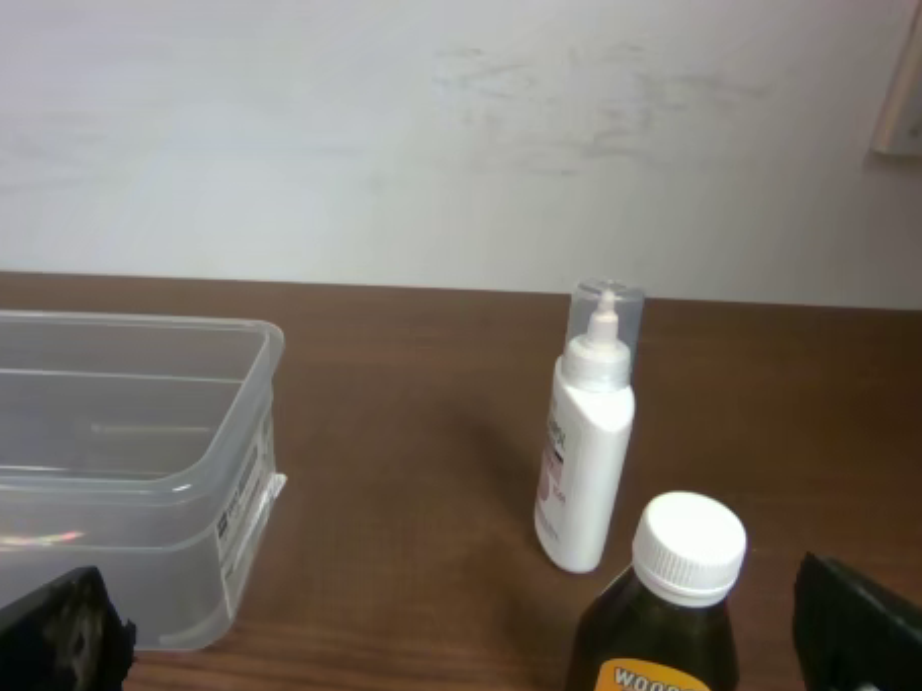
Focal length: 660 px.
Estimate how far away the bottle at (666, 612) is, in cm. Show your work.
True size ≈ 4.3 cm
Edge pixels: (588, 608), (727, 616)
Size in pixels = √((727 − 588)² + (616 − 608)²) = 139 px
Depth = focal length × true size / size in pixels = 660 × 4.3 / 139 = 20.4 cm
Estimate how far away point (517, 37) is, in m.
0.521
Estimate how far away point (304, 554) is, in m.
0.331
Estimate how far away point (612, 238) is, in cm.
59.8
